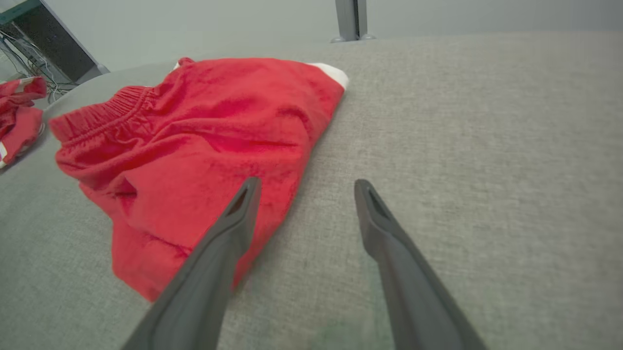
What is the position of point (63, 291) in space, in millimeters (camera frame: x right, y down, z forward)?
(-149, 73, 136)

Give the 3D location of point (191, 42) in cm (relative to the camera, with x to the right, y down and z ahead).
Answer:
(-34.1, -37.7, 67.9)

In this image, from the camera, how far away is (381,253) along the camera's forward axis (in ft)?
0.253

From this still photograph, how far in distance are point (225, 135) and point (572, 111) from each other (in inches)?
8.05

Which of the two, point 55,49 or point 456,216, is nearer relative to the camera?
point 456,216

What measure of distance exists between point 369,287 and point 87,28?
3.762ft

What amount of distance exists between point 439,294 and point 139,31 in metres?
0.965

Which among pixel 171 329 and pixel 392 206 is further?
pixel 392 206

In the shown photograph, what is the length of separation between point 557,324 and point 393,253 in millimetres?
71

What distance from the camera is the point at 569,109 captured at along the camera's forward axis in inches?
5.25

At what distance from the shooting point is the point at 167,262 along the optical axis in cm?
9.9

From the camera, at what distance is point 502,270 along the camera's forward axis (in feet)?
0.302

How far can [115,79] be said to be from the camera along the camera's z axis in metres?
0.381

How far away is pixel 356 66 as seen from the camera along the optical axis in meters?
0.218

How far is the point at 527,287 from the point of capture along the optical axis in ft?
0.285

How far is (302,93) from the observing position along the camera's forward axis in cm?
14.5

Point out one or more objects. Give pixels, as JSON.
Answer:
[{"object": "red jersey", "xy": [19, 112]}]

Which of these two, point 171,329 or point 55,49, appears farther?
point 55,49
